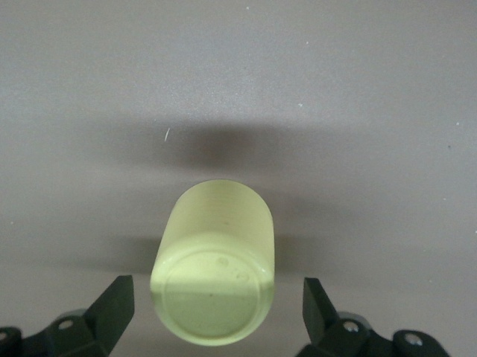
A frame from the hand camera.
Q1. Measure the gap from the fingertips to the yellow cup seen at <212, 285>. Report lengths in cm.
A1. 4.1

